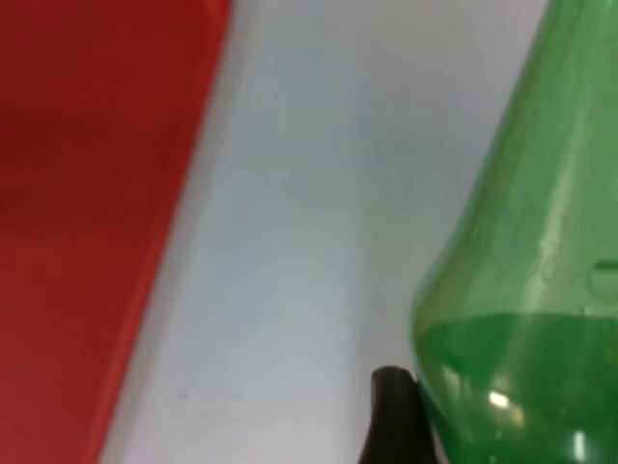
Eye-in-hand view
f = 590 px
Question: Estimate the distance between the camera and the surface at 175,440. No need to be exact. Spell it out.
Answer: Twenty-nine centimetres

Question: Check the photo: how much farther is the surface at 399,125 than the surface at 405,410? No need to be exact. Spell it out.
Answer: Nineteen centimetres

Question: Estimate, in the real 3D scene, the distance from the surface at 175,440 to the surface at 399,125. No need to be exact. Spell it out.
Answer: Nineteen centimetres

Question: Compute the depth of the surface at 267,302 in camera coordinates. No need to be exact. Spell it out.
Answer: Twenty-nine centimetres

